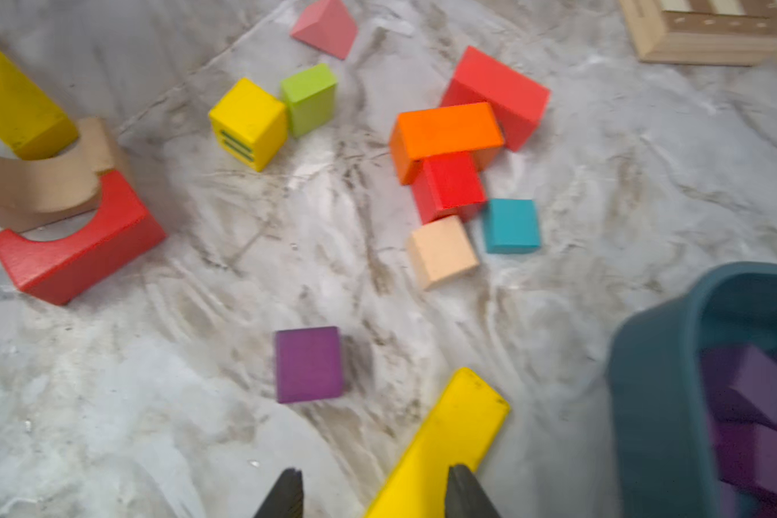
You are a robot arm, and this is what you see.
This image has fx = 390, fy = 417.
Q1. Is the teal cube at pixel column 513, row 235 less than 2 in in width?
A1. yes

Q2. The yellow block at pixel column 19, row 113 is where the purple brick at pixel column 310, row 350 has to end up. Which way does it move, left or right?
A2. left

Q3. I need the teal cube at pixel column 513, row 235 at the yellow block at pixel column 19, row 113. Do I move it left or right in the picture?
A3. left

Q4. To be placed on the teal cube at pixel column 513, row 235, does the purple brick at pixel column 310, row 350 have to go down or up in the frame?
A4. up

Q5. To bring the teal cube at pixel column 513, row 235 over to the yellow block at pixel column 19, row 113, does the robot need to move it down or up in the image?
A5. up

